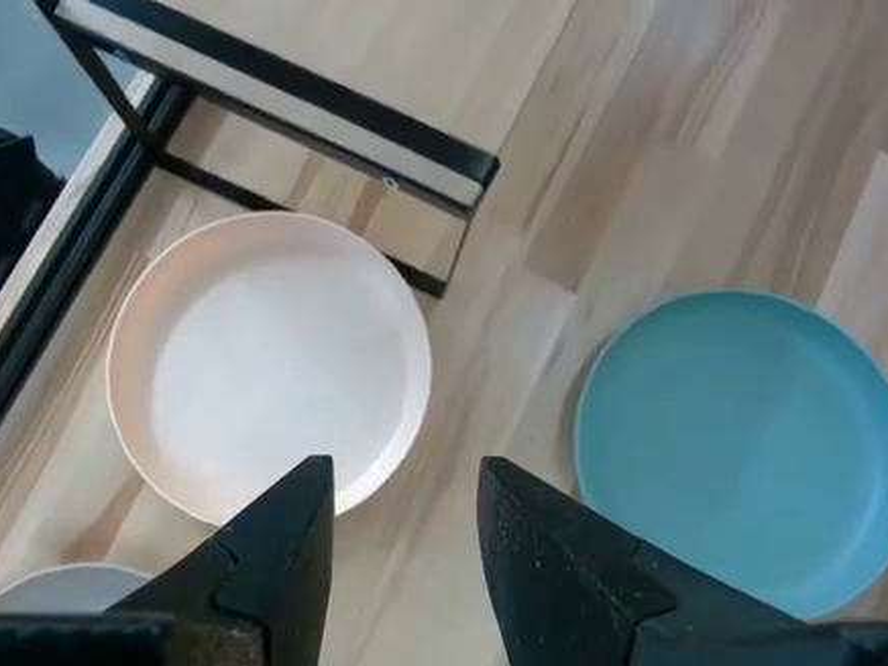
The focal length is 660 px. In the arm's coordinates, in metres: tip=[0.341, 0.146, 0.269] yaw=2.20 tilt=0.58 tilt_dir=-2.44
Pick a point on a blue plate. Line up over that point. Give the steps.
Blue plate: pixel (746, 445)
Spot straight below the gripper: (397, 515)
Offset right in the picture ≈ 0.204 m
Offset up in the picture ≈ 0.039 m
Picture right, in the arm's axes = (cos(yaw), sin(yaw)) = (cos(2.20), sin(2.20)) = (-0.589, 0.808)
Picture up, in the arm's axes = (-sin(yaw), cos(yaw)) = (-0.808, -0.589)
Move = offset right · picture right + offset up · picture up = 0.204 · (-0.589, 0.808) + 0.039 · (-0.808, -0.589) = (-0.152, 0.142) m
New position = tip + move = (0.341, 0.146) + (-0.152, 0.142) = (0.189, 0.288) m
Distance to move = √((-0.152)² + 0.142²) = 0.208 m
Lined up before moving (within 0.02 m)? 0.208 ≥ 0.02, so no
